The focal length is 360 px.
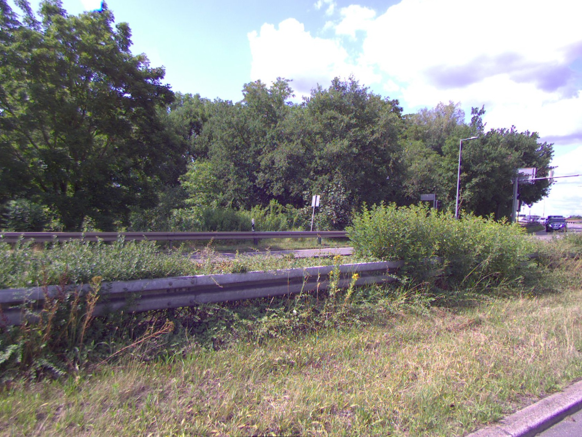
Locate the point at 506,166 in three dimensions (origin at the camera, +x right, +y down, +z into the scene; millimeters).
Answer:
(22642, -5229, 38787)

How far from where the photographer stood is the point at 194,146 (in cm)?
3951

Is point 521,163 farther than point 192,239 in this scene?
Yes

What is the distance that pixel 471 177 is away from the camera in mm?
36021

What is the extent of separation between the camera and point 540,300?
5845 mm

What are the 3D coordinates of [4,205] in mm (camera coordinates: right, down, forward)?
(-10073, -419, 12140)

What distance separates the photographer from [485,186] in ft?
122

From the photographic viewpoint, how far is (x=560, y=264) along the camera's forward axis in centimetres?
802

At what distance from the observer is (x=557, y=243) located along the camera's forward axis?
8158mm

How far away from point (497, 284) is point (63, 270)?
6164mm

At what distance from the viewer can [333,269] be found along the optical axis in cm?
430

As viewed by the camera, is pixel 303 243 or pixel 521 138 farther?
pixel 521 138

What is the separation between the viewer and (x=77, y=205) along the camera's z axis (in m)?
14.5

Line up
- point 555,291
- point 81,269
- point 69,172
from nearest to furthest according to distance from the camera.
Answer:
point 81,269, point 555,291, point 69,172

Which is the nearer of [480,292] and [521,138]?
[480,292]

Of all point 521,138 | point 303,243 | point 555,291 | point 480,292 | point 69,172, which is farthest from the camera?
point 521,138

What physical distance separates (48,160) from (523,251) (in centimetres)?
1533

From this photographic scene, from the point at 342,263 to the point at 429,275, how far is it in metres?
1.47

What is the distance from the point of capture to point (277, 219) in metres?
19.4

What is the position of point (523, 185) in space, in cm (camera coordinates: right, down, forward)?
(3038, -412, 4825)

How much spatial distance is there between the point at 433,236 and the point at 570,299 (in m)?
2.70

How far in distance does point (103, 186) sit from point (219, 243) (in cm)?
559

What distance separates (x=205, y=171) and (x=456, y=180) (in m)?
25.6
